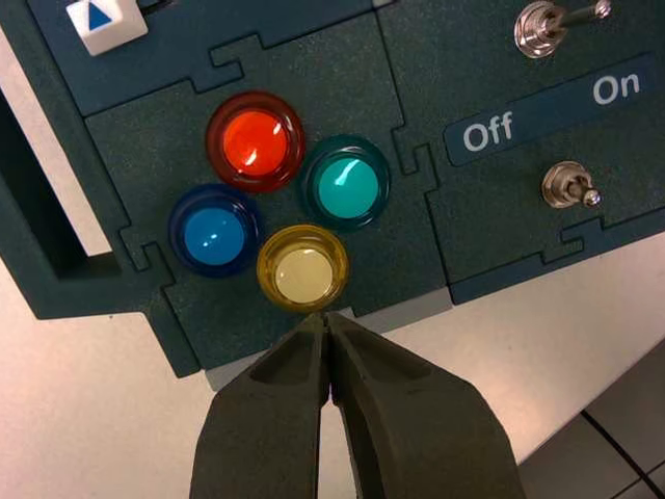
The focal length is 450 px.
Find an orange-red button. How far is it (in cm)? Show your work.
Location: (256, 139)
Edges: (255, 110), (255, 176)
Span in pixels = 176 - 110 = 66 px
Physical span ≈ 2.0 cm
Depth = focal length · physical span / span in pixels = 450 · 2.0 / 66 = 13.6 cm
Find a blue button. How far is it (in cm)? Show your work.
Location: (213, 228)
Edges: (184, 237), (244, 237)
Span in pixels = 244 - 184 = 60 px
Physical span ≈ 2.0 cm
Depth = focal length · physical span / span in pixels = 450 · 2.0 / 60 = 15.0 cm
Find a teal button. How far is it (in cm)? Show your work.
Location: (347, 182)
Edges: (326, 210), (369, 166)
Span in pixels = √((369 - 326)² + (210 - 166)²) = 62 px
Physical span ≈ 2.0 cm
Depth = focal length · physical span / span in pixels = 450 · 2.0 / 62 = 14.5 cm
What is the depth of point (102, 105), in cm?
14.4
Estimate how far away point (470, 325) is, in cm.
27.8
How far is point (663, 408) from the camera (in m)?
0.43
